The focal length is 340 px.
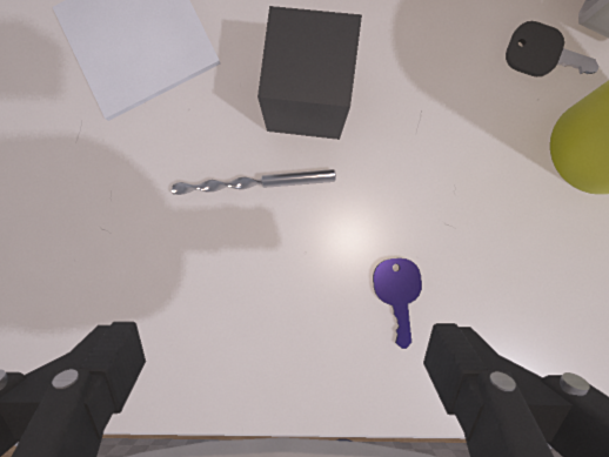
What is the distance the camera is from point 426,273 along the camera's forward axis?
0.180 m

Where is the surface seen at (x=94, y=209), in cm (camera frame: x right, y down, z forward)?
(-11.6, -1.0, 18.1)

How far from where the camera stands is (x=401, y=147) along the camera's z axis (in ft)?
0.608

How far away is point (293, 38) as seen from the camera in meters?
0.148

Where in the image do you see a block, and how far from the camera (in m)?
(308,71), 0.147 m

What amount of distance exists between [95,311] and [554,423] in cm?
19.7

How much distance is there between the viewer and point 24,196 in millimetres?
181

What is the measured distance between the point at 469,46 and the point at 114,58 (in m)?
0.191

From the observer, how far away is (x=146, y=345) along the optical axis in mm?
174

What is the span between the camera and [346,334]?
0.176m

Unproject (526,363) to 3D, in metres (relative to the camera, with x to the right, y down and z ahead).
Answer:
(0.114, 0.071, 0.176)

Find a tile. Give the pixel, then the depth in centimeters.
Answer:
(135, 37), 18.6 centimeters

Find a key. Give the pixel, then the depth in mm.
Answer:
[399,293], 175 mm

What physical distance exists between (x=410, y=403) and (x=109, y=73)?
240 millimetres

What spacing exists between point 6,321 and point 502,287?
26.9cm

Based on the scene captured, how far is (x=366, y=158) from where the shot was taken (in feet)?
0.606

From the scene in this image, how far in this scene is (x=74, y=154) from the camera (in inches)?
7.21
